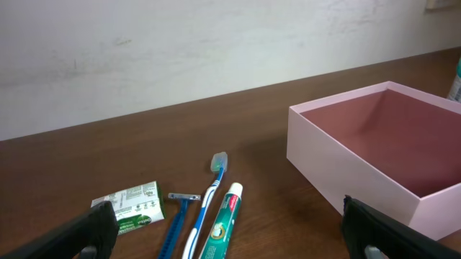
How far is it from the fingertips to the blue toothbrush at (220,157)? ~11.2 in
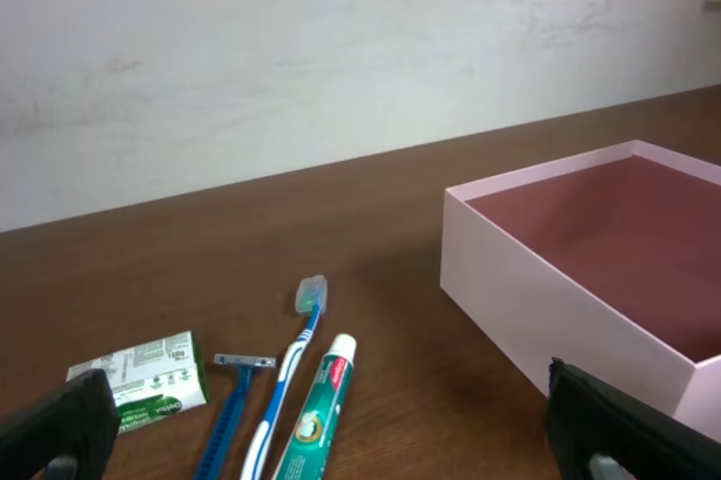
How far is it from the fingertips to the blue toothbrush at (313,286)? ~11.2 in
